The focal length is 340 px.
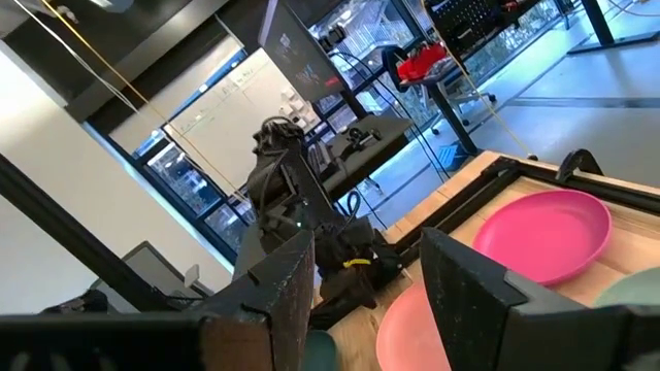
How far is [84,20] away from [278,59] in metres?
2.781

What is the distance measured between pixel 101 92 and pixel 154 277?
2026 mm

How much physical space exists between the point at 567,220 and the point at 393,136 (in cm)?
55.9

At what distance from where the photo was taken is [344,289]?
1.552 feet

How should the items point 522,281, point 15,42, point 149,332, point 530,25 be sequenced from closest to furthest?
point 149,332 < point 522,281 < point 15,42 < point 530,25

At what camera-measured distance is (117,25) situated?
2981 mm

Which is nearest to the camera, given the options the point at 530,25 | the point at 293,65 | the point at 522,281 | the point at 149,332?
the point at 149,332

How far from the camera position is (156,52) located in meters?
3.077

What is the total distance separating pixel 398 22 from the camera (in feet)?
11.154

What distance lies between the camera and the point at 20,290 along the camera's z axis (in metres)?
2.345

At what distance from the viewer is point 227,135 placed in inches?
127.99

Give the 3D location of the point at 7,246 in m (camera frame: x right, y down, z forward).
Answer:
(-2.358, 0.437, 2.384)

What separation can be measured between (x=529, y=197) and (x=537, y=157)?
1.944 meters

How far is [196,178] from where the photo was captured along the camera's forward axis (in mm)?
3463

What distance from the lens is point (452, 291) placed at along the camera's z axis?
0.081 metres

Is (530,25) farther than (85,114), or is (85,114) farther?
(530,25)

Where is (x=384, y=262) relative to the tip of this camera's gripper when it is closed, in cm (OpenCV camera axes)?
(8.7, 13.9, 58.2)

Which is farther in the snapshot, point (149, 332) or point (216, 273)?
point (216, 273)

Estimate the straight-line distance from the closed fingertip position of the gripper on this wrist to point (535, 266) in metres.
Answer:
0.485

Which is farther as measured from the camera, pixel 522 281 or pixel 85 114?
pixel 85 114

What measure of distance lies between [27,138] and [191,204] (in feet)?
4.691

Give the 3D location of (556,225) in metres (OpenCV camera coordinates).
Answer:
(0.344, 0.062, 0.522)

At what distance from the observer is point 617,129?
76.83 inches

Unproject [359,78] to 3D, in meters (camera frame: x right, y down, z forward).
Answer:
(0.235, -1.114, 3.491)

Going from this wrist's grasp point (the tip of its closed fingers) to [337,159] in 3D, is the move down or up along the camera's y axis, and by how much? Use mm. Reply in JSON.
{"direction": "up", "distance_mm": 105}

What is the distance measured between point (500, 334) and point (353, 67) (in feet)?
11.889

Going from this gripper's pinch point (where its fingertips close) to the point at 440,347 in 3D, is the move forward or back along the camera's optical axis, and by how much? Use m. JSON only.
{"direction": "forward", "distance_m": 0.383}
